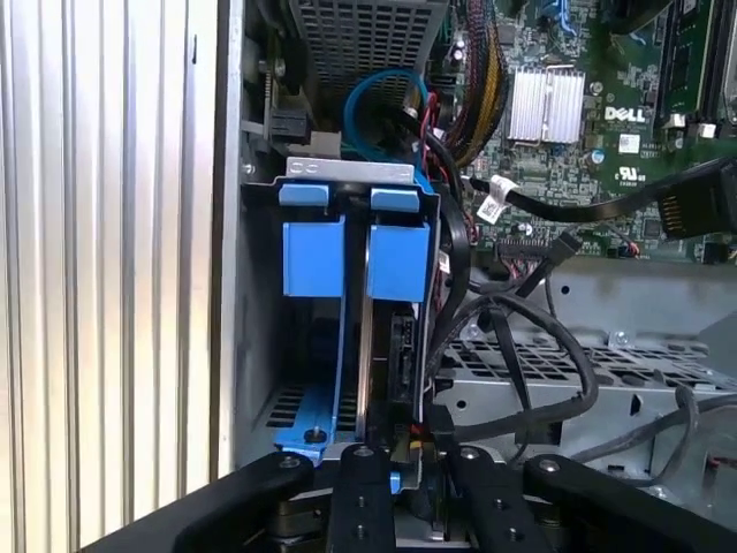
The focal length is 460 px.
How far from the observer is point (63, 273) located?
0.310 meters

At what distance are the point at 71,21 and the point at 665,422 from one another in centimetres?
41.5

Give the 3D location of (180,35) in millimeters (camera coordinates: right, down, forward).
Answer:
(-125, -163, 298)

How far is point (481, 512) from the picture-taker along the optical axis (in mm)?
85

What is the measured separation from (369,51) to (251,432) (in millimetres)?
170

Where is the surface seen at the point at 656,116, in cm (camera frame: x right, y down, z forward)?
(18.3, -10.4, 28.6)

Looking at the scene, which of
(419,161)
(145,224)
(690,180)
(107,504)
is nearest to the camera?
(690,180)

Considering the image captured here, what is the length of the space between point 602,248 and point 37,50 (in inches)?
15.47

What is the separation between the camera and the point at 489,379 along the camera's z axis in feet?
0.751

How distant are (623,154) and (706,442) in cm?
18.0

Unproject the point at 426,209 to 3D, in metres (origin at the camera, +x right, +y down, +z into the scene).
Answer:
(0.020, -0.026, 0.162)

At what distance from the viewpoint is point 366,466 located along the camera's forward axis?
0.107 meters

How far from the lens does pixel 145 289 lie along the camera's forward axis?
0.314 meters

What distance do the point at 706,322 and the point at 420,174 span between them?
25.6 cm

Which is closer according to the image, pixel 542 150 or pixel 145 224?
pixel 542 150

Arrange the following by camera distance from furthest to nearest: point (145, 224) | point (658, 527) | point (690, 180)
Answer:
1. point (145, 224)
2. point (690, 180)
3. point (658, 527)

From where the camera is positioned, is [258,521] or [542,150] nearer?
[258,521]

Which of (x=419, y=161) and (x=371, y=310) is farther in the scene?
(x=419, y=161)

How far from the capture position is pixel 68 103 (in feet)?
0.981

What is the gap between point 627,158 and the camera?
29.1 cm

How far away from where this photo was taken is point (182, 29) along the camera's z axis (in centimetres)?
29.7

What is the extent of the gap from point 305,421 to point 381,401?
6.0 centimetres

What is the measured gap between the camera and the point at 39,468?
0.326 m
